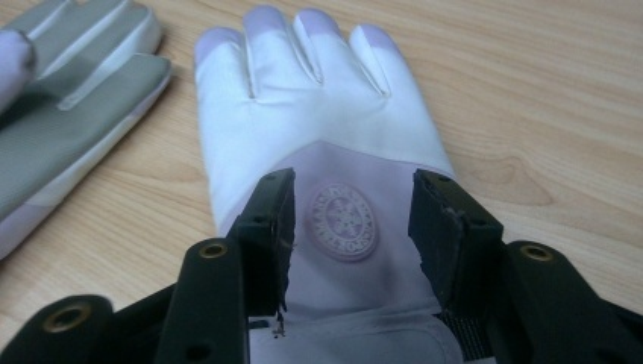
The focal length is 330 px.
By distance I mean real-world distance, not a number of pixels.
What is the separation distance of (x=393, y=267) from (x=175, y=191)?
0.126m

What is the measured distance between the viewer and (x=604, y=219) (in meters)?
0.151

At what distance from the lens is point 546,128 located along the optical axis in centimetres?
17.3

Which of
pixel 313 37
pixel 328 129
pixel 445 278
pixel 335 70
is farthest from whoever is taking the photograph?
pixel 313 37

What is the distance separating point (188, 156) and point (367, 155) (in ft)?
0.362

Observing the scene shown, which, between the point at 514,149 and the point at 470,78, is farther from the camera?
the point at 470,78

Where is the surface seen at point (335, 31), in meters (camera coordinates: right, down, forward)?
(0.008, -0.079, 0.173)

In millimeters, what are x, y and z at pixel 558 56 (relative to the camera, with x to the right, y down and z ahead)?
(140, -73, 192)

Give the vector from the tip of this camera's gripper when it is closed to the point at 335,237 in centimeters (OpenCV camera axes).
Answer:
(-0.4, 1.0, -1.5)

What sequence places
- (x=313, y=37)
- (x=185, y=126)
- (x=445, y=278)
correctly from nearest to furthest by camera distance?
(x=445, y=278) < (x=313, y=37) < (x=185, y=126)

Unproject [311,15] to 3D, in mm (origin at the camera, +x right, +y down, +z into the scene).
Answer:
(-5, -92, 182)

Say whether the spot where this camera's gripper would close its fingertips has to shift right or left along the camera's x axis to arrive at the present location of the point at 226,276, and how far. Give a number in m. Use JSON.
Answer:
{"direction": "left", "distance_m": 0.026}

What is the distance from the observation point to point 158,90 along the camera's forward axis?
18.8 centimetres

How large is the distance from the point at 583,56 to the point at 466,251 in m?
0.193

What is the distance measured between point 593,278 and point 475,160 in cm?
7.1

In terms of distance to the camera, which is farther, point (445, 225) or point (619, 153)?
point (619, 153)

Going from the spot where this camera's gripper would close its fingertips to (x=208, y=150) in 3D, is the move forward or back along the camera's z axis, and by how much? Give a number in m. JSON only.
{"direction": "forward", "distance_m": 0.028}

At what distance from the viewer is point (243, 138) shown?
128 millimetres

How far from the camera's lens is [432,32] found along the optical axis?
0.206 m

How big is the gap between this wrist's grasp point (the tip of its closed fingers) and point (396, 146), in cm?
2.9

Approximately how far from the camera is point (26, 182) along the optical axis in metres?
0.154

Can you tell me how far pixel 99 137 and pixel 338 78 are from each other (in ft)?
0.422

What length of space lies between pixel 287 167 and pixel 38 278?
14.5cm

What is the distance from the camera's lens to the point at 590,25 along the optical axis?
200 millimetres

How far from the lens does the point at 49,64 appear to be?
188 millimetres

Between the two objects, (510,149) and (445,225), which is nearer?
(445,225)

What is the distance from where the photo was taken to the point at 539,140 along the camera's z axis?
17.1cm
